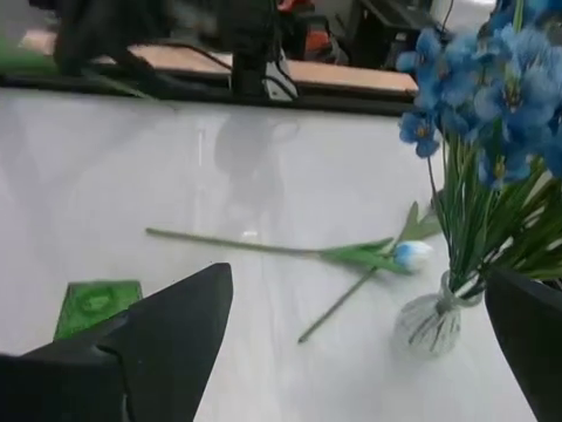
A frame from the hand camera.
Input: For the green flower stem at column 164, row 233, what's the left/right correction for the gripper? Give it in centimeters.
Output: Left by 19.4 cm.
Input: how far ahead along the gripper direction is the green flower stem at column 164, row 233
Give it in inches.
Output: 11.6 in.
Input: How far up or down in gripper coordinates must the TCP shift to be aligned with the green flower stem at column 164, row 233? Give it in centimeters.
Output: Down by 11.7 cm.
